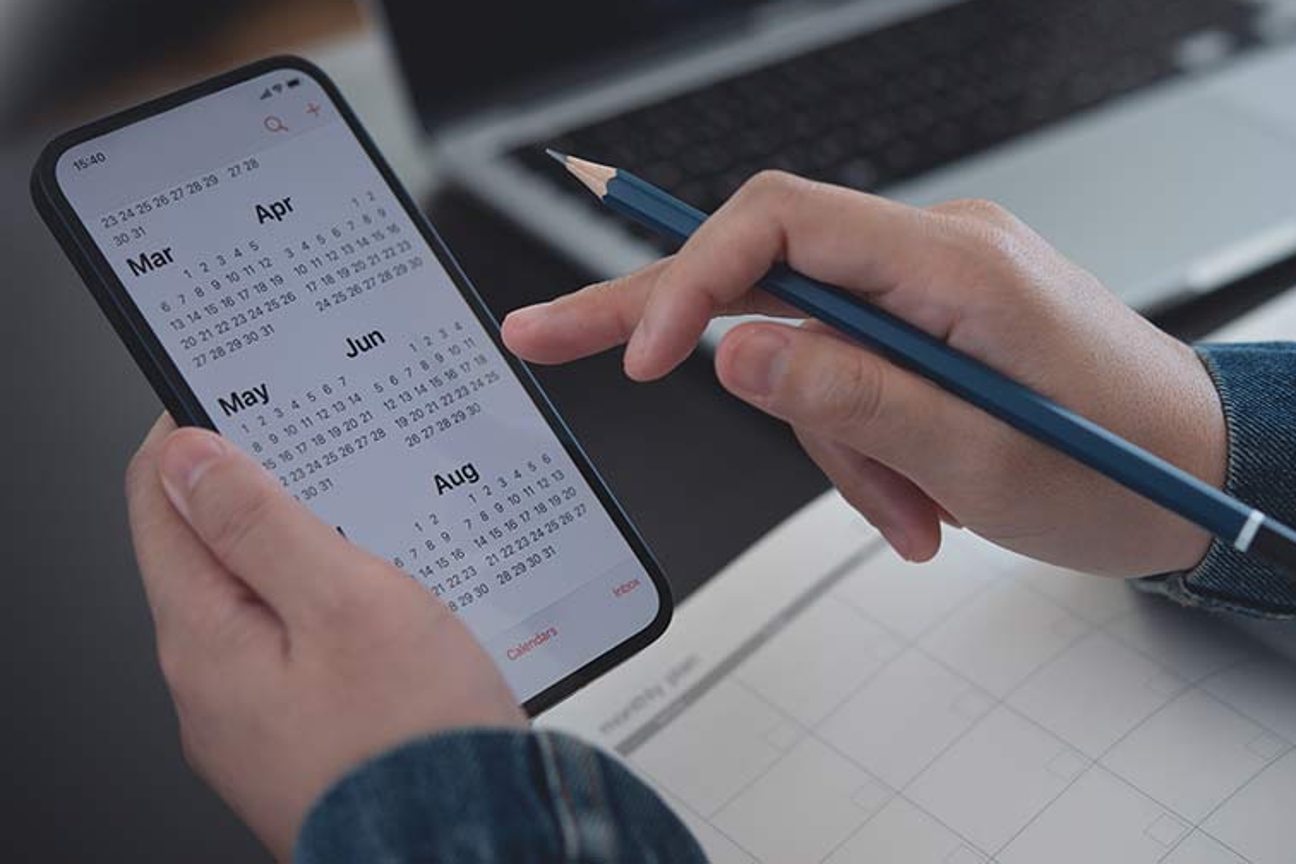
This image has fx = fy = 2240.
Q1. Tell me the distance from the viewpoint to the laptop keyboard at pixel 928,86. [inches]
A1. 27.0 inches

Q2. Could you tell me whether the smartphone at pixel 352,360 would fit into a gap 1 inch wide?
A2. No

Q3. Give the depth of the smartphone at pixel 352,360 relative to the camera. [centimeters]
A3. 47.0 centimeters

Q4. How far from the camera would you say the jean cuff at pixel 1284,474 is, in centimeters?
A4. 47.4 centimeters

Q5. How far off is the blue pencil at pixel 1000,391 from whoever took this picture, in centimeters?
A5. 43.2 centimeters

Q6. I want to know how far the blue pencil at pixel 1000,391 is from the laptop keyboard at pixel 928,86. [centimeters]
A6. 27.0 centimeters

